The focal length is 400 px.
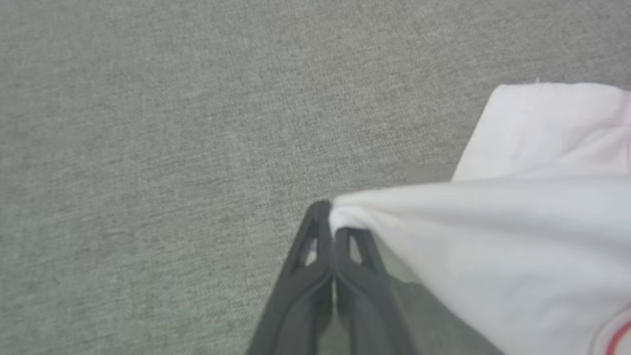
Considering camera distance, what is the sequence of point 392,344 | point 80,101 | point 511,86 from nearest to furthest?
point 392,344, point 511,86, point 80,101

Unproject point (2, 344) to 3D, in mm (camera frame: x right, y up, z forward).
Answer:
(-99, -53, 129)

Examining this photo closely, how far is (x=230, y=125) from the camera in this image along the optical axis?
16.0 centimetres

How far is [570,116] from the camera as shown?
0.444 feet

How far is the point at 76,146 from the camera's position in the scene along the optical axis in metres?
0.164

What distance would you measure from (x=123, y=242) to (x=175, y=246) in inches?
0.73

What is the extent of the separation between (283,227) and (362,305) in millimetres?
69

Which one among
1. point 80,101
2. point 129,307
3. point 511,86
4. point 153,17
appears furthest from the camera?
point 153,17

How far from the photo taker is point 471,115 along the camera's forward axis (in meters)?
0.150

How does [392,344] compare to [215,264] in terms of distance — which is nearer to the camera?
[392,344]

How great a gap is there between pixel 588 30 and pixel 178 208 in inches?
7.43

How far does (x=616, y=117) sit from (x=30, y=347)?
8.35 inches

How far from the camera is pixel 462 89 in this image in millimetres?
156

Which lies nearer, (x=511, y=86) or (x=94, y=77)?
(x=511, y=86)

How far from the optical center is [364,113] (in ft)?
0.511

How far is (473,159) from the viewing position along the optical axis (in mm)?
140

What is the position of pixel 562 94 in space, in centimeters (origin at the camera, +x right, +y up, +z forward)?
(9.4, 3.2, 14.1)

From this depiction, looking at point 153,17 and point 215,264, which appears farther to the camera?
point 153,17

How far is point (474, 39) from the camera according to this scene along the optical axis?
16.9cm

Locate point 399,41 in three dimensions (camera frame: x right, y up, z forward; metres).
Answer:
(0.038, 0.061, 0.173)

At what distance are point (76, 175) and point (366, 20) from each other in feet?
0.452

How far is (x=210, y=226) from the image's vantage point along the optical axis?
0.140 metres

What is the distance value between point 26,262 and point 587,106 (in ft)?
0.677
